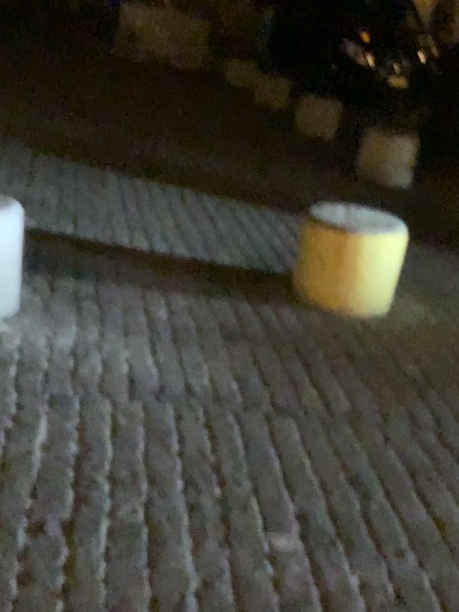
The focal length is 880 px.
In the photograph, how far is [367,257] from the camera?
411cm

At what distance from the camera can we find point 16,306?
361 cm

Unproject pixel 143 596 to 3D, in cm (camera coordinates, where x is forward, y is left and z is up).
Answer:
(203, 20, -68)

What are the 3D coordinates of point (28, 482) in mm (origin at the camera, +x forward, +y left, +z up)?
(2424, 559, -491)

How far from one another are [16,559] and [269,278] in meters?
2.71

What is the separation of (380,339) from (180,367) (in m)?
1.09

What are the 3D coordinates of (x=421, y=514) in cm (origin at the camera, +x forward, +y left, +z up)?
(259, -57, -62)

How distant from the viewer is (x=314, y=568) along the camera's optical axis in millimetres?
2247

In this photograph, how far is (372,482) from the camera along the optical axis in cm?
274

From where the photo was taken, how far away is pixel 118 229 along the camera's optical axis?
4.88m

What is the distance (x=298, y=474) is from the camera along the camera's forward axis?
2.72 meters

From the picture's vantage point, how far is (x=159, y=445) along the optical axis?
276 cm

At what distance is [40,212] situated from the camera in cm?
492

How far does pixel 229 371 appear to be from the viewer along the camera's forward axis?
11.2 ft
